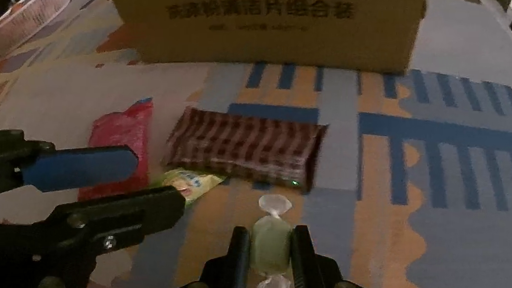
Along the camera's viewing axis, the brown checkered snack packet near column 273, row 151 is 6.4 inches out.
